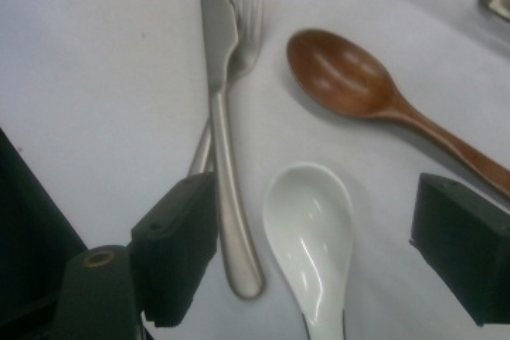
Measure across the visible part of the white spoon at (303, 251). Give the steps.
Actual span ≈ 3.6 cm
Edges: (274, 251), (350, 251)
Span in the image = 350 - 274 = 76 px
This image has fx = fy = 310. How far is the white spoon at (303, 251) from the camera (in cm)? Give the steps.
Depth = focal length × actual span / span in the image = 310 × 3.6 / 76 = 14.7 cm
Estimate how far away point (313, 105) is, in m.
0.178
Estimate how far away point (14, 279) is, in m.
0.168
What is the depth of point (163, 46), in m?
0.197
